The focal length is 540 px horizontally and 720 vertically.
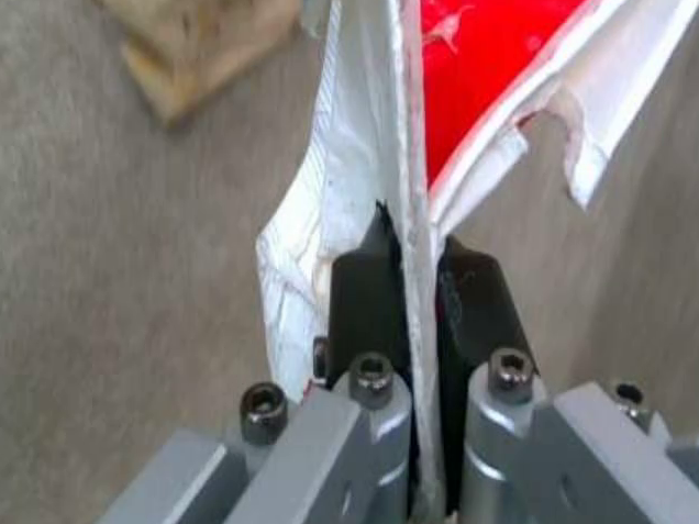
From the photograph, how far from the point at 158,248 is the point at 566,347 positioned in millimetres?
291

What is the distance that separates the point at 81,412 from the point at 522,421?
26.3 centimetres

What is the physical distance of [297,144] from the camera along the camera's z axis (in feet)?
1.211

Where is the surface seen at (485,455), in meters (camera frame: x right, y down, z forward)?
(0.024, 0.025, 0.093)

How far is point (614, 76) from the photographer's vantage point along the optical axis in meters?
0.123

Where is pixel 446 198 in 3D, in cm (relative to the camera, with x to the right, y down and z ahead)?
(2.1, -1.0, 11.6)

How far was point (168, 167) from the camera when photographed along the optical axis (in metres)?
0.335

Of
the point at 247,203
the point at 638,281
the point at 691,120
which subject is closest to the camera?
the point at 247,203

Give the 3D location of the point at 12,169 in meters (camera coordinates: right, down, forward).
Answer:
(-0.191, -0.039, 0.306)

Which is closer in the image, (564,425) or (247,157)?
(564,425)

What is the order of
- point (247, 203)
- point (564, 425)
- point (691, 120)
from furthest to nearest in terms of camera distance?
point (691, 120) → point (247, 203) → point (564, 425)

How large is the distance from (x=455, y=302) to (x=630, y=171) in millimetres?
432

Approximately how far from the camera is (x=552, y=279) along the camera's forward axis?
0.411 metres

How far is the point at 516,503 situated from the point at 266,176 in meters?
0.285

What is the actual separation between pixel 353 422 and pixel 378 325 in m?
0.027

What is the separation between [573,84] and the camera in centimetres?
12.3

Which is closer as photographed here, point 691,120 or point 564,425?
point 564,425

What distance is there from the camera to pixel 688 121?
1.693 ft

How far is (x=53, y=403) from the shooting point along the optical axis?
0.928 feet

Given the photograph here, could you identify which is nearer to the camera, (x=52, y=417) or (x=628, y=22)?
(x=628, y=22)

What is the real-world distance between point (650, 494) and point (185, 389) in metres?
0.274

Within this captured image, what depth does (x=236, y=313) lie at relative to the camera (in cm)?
32.6

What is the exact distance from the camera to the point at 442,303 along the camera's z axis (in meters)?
0.110
